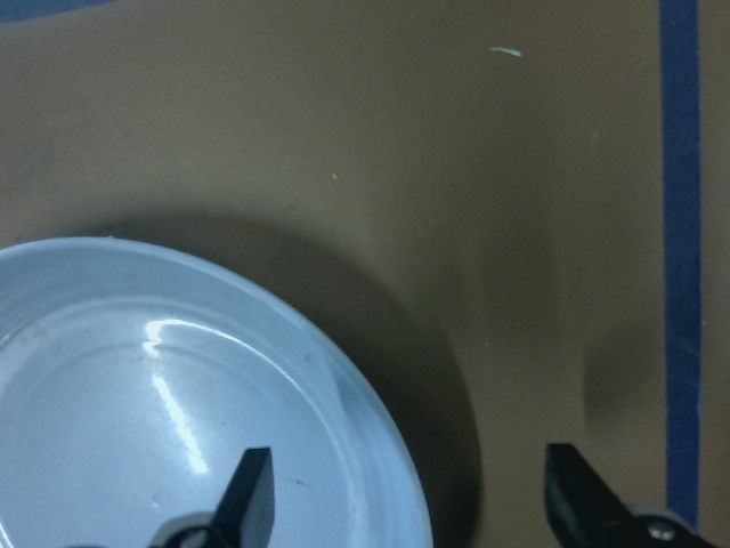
Operator: Depth estimate for the point at (110, 121), please. A rough figure will do.
Robot: About 0.17 meters.
Operator: Depth estimate for the point at (172, 528), please. A rough figure will do.
Robot: About 0.20 meters.
Operator: Depth estimate for the point at (447, 138), please. A rough figure will do.
Robot: About 0.16 meters.
Operator: Depth estimate for the point at (89, 190), please. A rough figure will do.
Robot: About 0.18 meters.
Operator: Depth estimate for the point at (184, 319), please. A rough figure will do.
Robot: About 0.18 meters.
Operator: Depth estimate for the point at (286, 521), please. A rough figure will do.
Robot: About 0.19 meters.
Operator: What is the depth value of the point at (358, 40)? A rough figure will do.
Robot: Somewhere near 0.16 meters.
Operator: What's the spatial distance between the point at (110, 121) and the point at (358, 40)? A rough figure will do.
Robot: I'd say 0.08 meters.
